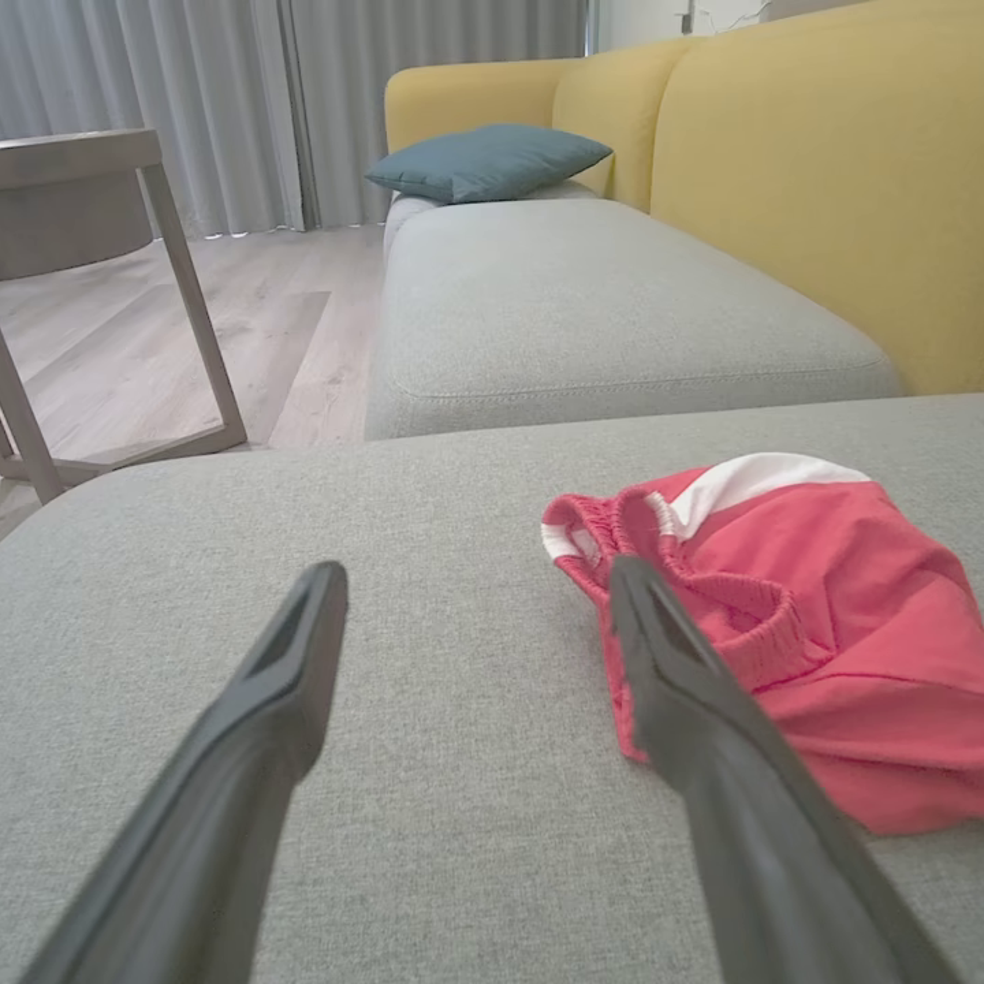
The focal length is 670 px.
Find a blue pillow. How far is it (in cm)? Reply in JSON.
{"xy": [485, 159], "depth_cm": 160.1}
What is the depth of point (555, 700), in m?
0.262
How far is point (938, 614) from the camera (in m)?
0.223
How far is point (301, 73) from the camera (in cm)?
317.7
